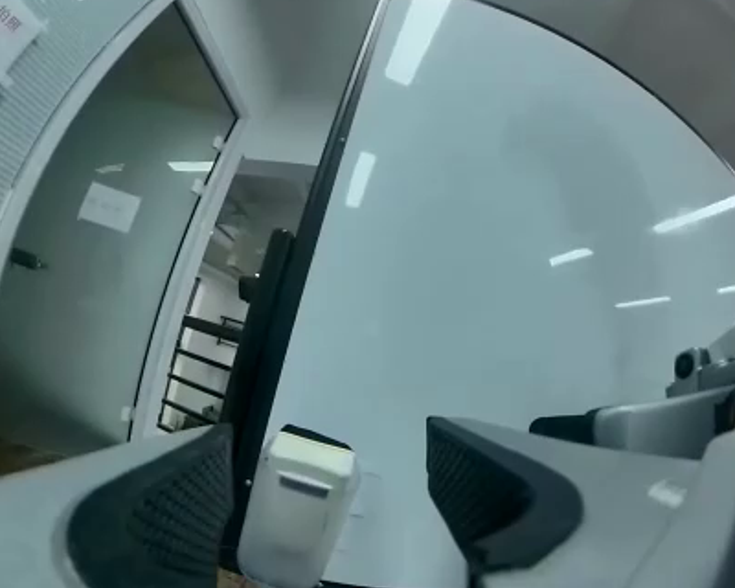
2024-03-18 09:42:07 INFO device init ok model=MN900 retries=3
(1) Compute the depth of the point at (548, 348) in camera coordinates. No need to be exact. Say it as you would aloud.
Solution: ten inches
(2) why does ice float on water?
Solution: Ice is less dense than liquid water because water expands when it freezes.
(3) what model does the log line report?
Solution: The model is MN900.
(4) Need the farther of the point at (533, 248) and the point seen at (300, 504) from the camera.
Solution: the point at (533, 248)
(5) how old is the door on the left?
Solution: Can't tell from a photo.
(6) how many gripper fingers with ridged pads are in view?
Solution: There are two.
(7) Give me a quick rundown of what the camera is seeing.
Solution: Two gripper fingers with dark ridged pads are in the foreground, with a pale block-like object between them. Behind it is a big glossy white panel with a dark frame, reflecting ceiling lights. On the left there's a frosted glass door with a sheet of paper stuck on it, and a gap showing another area with dark rails.
